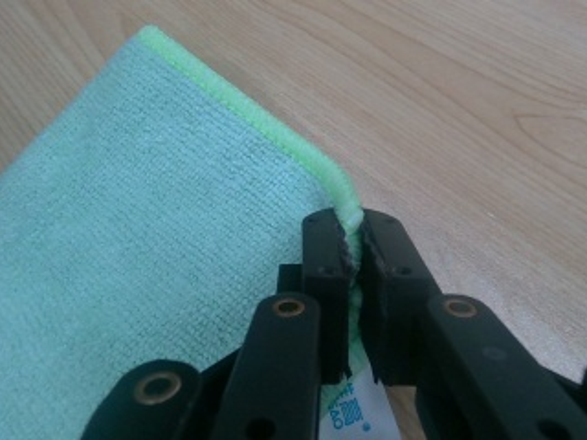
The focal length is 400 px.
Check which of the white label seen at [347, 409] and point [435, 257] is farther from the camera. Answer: Point [435, 257].
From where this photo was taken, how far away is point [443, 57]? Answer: 5 in.
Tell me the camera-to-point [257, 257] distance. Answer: 4 in.
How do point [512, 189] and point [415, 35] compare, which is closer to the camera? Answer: Point [512, 189].
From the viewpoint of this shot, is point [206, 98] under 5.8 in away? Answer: Yes.
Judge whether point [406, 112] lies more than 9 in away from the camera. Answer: No.
